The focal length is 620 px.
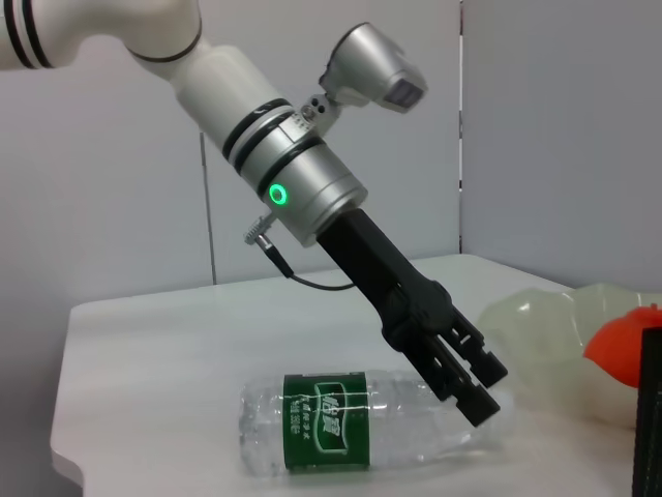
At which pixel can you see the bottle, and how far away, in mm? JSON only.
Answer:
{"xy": [341, 425], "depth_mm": 388}

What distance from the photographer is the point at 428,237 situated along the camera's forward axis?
103.0 centimetres

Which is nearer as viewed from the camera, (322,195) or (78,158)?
(322,195)

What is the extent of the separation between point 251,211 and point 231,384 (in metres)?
0.402

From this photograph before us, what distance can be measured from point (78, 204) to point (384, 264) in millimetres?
580

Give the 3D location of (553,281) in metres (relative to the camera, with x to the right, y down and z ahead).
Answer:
(0.293, 0.042, 0.856)

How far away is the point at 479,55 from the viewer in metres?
0.945

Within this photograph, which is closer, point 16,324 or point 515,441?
point 515,441

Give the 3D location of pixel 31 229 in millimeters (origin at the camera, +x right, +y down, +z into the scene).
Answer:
(-393, -27, 810)

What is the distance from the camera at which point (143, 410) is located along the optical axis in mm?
513

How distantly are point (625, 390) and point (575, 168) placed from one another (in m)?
0.444

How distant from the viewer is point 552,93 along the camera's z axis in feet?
2.667

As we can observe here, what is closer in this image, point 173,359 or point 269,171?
point 269,171

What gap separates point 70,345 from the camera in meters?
0.675

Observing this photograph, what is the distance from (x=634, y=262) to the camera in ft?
2.379

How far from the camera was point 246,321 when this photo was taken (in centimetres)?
73.1

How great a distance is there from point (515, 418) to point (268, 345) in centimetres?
27.4

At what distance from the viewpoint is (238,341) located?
665mm
